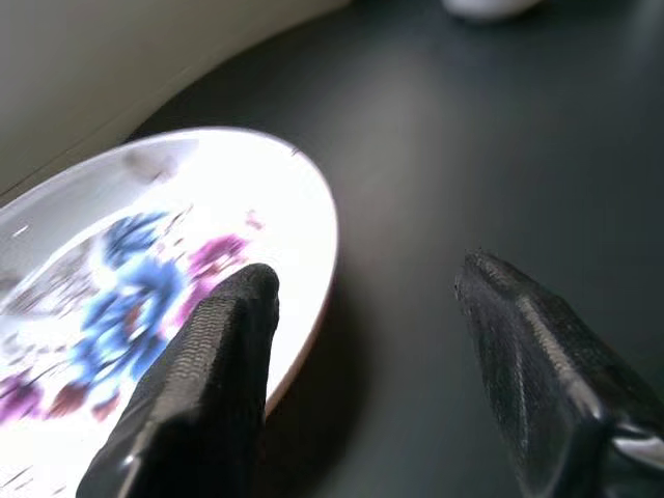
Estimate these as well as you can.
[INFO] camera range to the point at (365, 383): 16 cm
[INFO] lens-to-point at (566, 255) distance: 18 cm
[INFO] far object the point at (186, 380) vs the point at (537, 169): the point at (537, 169)
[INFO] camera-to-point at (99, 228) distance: 25 cm
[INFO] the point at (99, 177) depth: 25 cm
